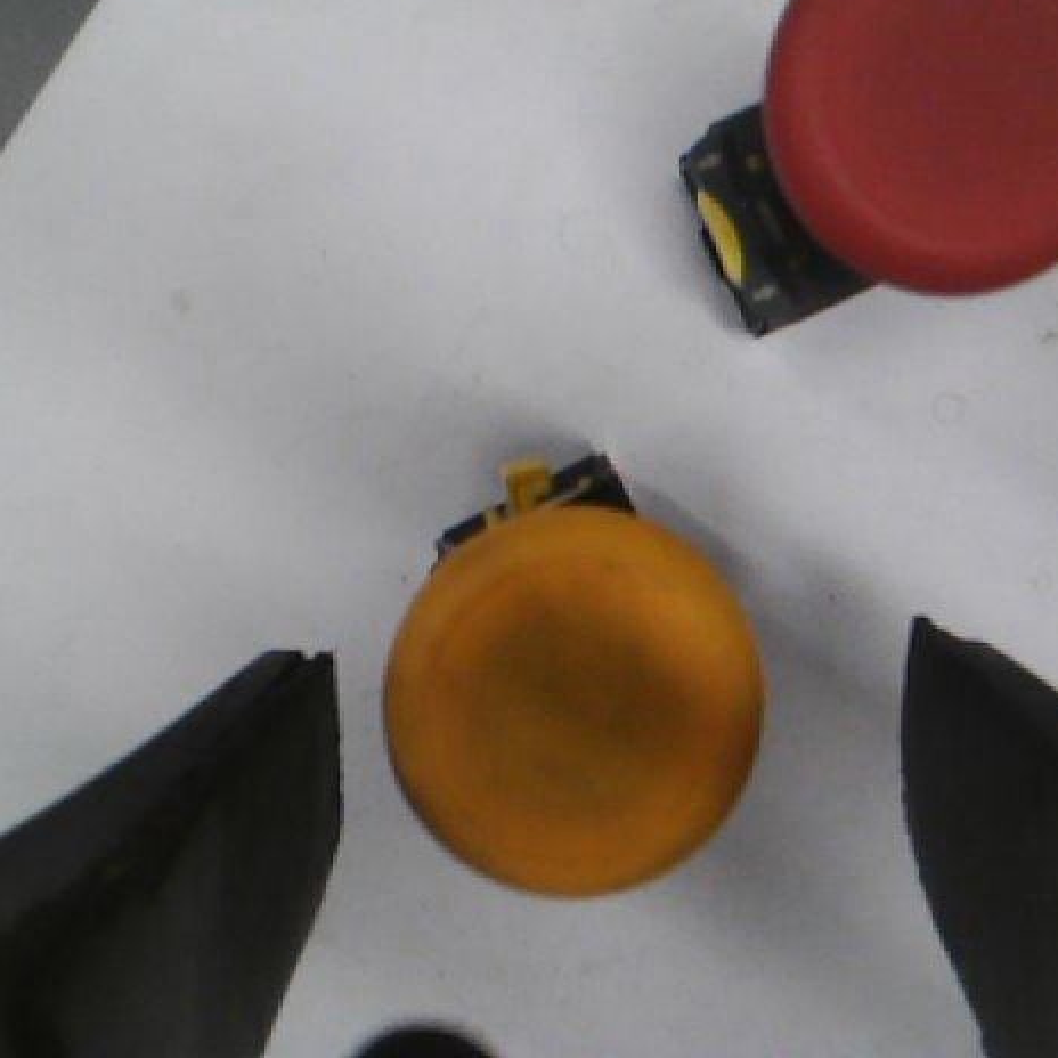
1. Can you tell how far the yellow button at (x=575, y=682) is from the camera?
0.111 m
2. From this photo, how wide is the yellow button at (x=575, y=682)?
0.038 m
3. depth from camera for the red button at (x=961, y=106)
0.112 m
